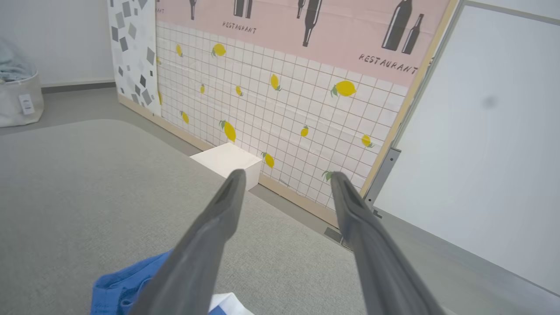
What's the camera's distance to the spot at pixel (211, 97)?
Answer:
1.08 meters
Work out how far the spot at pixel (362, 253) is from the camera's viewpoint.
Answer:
0.07 meters
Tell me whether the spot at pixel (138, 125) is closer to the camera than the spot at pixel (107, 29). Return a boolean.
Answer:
true
